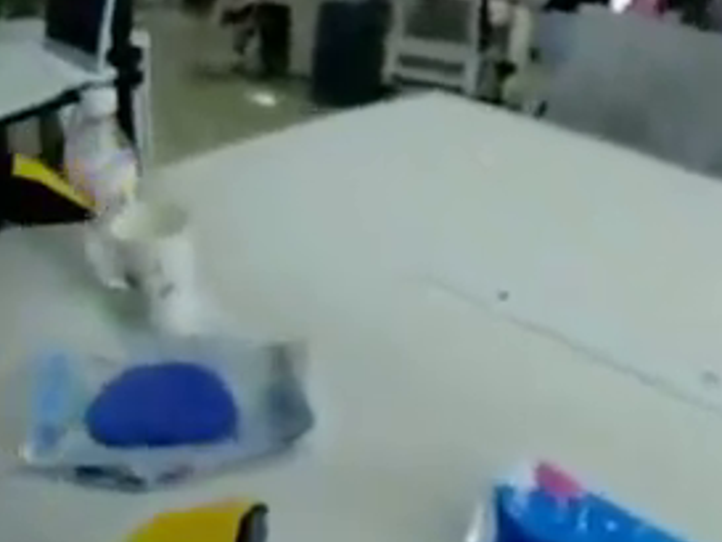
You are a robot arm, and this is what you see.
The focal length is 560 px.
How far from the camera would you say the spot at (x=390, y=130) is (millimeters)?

901 mm.

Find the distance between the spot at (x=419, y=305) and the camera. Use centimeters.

48.8 cm.

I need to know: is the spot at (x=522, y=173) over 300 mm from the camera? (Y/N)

Y.

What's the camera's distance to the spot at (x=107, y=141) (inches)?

17.6 in.

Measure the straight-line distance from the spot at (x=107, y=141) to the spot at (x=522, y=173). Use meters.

0.558 m.

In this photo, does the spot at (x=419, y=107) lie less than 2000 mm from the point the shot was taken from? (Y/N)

Y.

